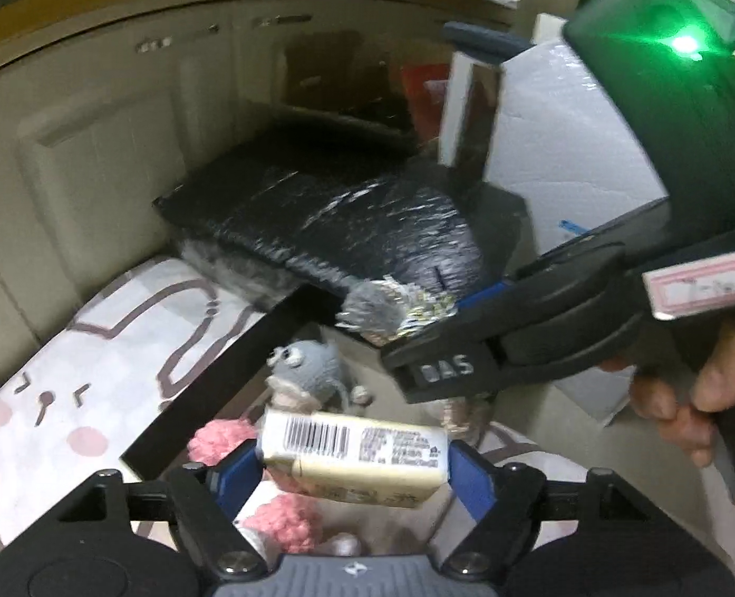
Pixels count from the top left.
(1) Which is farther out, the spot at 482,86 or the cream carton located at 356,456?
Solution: the spot at 482,86
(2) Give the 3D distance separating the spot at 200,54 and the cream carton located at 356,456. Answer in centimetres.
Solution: about 46.1 centimetres
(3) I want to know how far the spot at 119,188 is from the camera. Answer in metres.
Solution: about 0.363 metres
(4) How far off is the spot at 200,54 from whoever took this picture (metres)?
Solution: about 0.368 metres
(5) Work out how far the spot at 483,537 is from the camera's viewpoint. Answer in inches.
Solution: about 2.5 inches
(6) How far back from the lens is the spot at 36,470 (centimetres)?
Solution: about 22.7 centimetres
